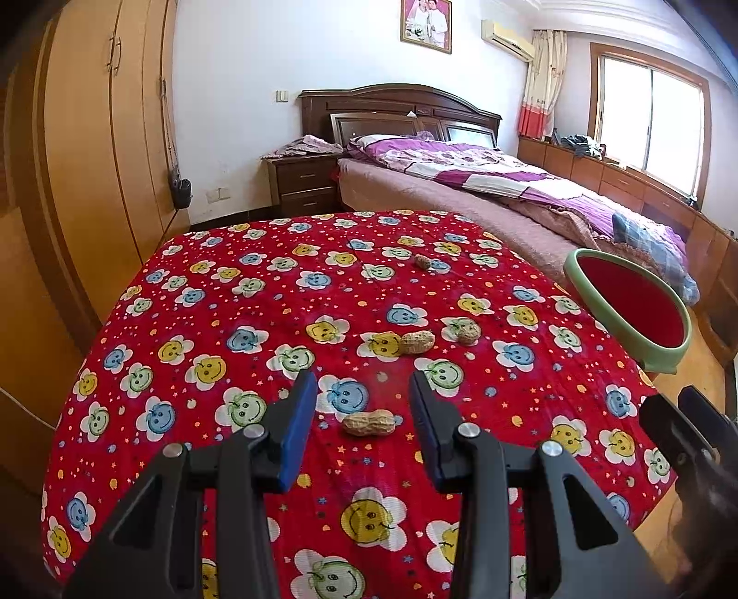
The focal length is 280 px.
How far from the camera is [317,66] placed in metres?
1.47

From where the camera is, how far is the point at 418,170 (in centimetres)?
131.6

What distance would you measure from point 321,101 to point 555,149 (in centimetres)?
252.5

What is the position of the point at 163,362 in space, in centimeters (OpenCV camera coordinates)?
(-17.7, 5.1, 20.0)

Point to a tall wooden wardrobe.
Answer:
(92, 161)

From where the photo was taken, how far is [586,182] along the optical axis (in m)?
2.07

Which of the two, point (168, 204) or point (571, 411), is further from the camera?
point (168, 204)

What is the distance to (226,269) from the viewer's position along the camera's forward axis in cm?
32.9

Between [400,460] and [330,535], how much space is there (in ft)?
0.20

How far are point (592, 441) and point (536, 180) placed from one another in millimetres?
1715

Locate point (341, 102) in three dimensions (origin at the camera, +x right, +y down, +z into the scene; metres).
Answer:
(-0.182, -1.483, 1.682)

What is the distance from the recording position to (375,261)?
0.34m

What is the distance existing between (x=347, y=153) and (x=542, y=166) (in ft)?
7.77

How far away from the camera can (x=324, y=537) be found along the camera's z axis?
10.9 centimetres

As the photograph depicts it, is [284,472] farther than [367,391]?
No

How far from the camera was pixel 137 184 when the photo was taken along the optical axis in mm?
688

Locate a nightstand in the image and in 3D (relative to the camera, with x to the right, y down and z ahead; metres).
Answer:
[305, 180], at (-0.382, -0.783, 1.635)

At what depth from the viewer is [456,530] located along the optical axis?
0.362 ft

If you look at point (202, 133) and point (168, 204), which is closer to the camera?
point (168, 204)
